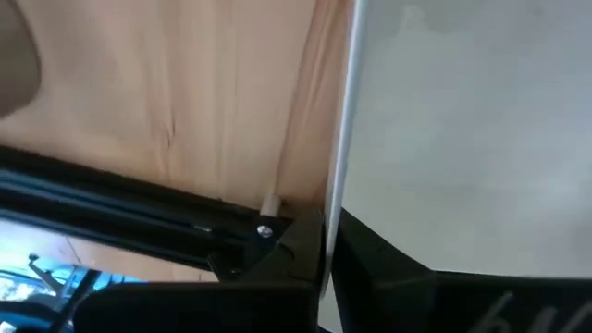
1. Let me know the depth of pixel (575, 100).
127 millimetres
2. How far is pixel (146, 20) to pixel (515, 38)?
153 millimetres
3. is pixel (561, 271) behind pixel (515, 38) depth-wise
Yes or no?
yes
